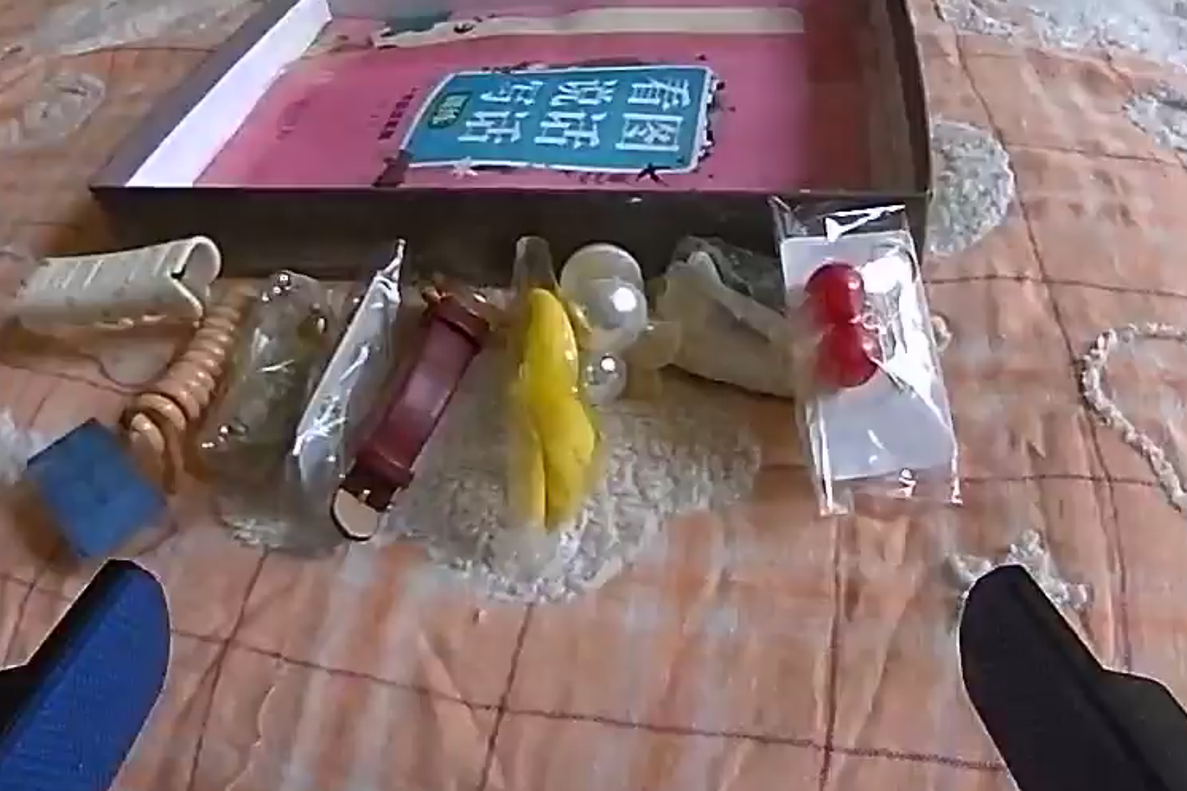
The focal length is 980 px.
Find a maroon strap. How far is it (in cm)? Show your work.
Position in the image: (455, 331)
Endpoints: (349, 537), (467, 306)
Size in the image = √((467 − 349)² + (537 − 306)²) = 259 px
Physical size ≈ 7.4 cm
Depth = focal length × physical size ÷ size in the image = 980 × 7.4 ÷ 259 = 28.0 cm
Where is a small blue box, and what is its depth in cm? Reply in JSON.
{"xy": [101, 505], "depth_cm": 25.5}
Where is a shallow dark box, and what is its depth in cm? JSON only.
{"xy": [463, 231], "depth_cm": 31.7}
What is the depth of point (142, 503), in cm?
26.2
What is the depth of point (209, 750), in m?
0.223
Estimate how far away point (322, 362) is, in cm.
26.7
